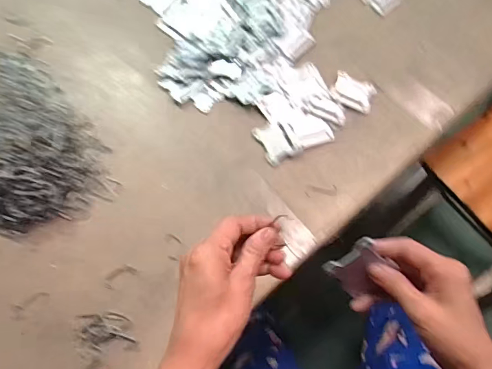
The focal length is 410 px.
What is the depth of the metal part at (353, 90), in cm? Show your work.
Edge pixels: (330, 87), (371, 105)
Real size ≈ 5.9 cm
Apparent size = √((371 - 330)² + (105 - 87)²) = 45 px
Depth = focal length · real size / apparent size = 410 · 5.9 / 45 = 53.8 cm
